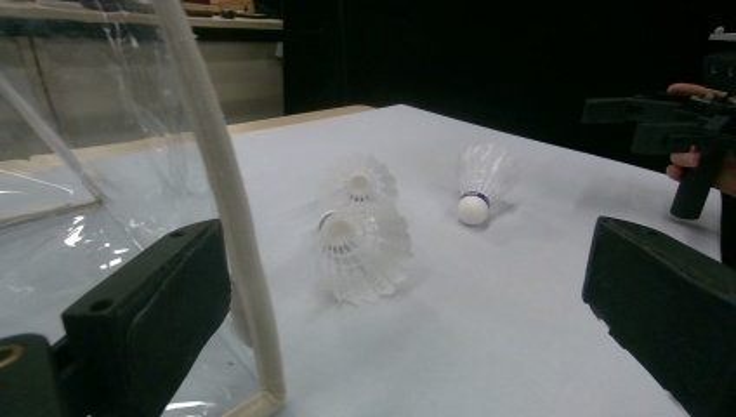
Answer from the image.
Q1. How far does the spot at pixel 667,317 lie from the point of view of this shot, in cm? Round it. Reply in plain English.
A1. In this image, the depth of the spot at pixel 667,317 is roughly 7 cm.

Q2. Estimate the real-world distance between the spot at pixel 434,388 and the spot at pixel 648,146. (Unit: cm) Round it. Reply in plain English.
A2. The spot at pixel 648,146 lies at a distance from the spot at pixel 434,388 of about 25 cm.

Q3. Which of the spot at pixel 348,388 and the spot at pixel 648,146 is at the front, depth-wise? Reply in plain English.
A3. Between the spot at pixel 348,388 and the spot at pixel 648,146, the one that comes first in depth is the spot at pixel 348,388.

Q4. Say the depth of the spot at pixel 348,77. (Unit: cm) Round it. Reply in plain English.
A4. The distance between the lens and the spot at pixel 348,77 is 123 cm.

